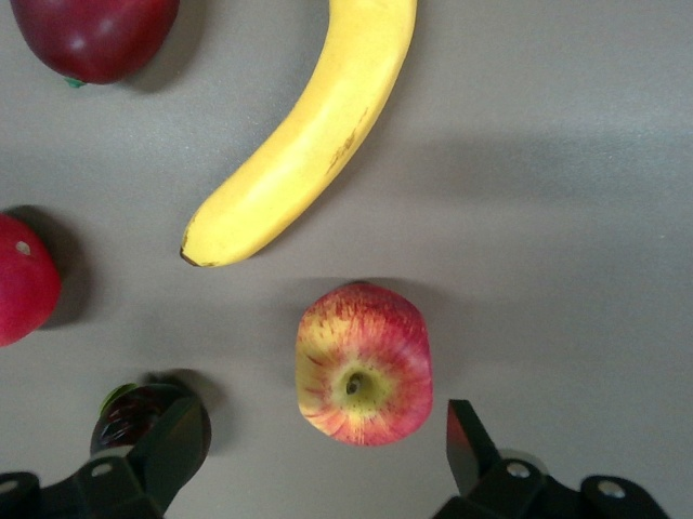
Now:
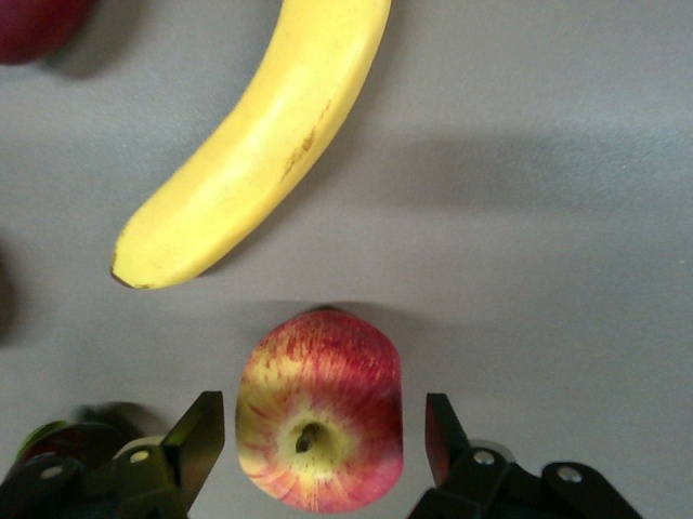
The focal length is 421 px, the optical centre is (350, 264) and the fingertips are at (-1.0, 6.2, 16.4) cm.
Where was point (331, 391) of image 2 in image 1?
[375, 342]
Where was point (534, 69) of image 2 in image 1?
[533, 77]
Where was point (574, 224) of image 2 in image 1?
[569, 206]
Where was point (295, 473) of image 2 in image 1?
[345, 412]
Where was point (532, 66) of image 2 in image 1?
[531, 74]
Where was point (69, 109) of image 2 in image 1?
[141, 118]
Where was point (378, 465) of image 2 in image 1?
[413, 402]
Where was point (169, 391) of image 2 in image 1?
[223, 358]
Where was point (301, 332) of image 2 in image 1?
[345, 299]
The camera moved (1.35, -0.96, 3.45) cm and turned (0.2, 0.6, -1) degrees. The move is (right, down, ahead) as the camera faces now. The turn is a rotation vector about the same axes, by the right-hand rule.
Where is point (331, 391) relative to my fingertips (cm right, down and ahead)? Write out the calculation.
Match in image 1: (375, 342)
Lens distortion: small
With the camera's turn undone = (375, 342) rotated by (-0.2, -0.6, 1) degrees = (369, 344)
Disparity in y = 344 − 391 = -47 px
Pixels from centre = 344 − 264 = 80 px
Depth = (focal length × move down − pixels from centre × move ahead) ÷ disparity = (421 × (-0.96) − 80 × 3.45) ÷ (-47) = (-404.16 − 276) ÷ (-47) = -680.16 ÷ (-47) = 14.5 cm
Right of the camera = (x − centre x) × depth ÷ focal length = (331 − 350) × 14.5 ÷ 421 = -0.7 cm
Down from the camera = (y − centre y) × depth ÷ focal length = (391 − 264) × 14.5 ÷ 421 = 4.4 cm
Offset = (right, down, depth) − fingertips = (-0.7, 4.4, 14.5) − (-1.0, 6.2, 16.4) = (0.3, -1.8, -1.9) cm
Between the fingers? no
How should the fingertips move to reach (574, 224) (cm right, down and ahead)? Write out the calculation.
Match in image 1: (569, 206)
Lens distortion: small
With the camera's turn undone = (569, 206) rotated by (-0.2, -0.6, 1) degrees = (564, 212)
Disparity in y = 212 − 224 = -12 px
Pixels from centre = 212 − 264 = -52 px
Depth = (focal length × move down − pixels from centre × move ahead) ÷ disparity = (421 × (-0.96) − (-52) × 3.45) ÷ (-12) = (-404.16 − (-179.4)) ÷ (-12) = -224.76 ÷ (-12) = 18.7 cm
Right of the camera = (x − centre x) × depth ÷ focal length = (574 − 350) × 18.7 ÷ 421 = 9.9 cm
Down from the camera = (y − centre y) × depth ÷ focal length = (224 − 264) × 18.7 ÷ 421 = -1.8 cm
Offset = (right, down, depth) − fingertips = (9.9, -1.8, 18.7) − (-1.0, 6.2, 16.4) = (10.9, -8.0, 2.3) cm
Between the fingers? no
